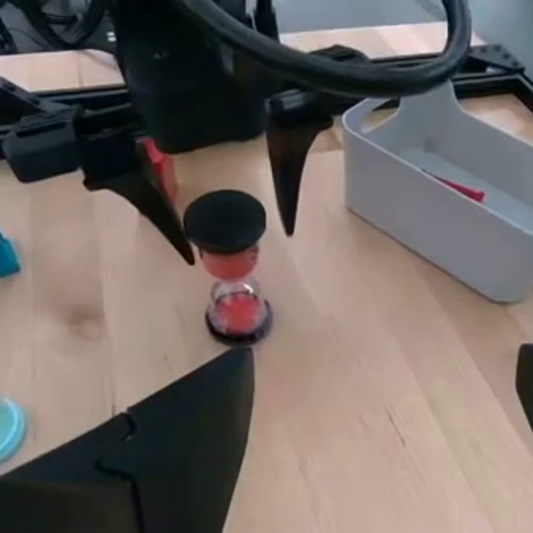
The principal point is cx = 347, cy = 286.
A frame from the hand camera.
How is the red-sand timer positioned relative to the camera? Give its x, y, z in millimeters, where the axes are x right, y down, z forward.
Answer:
(-67, -38, 291)
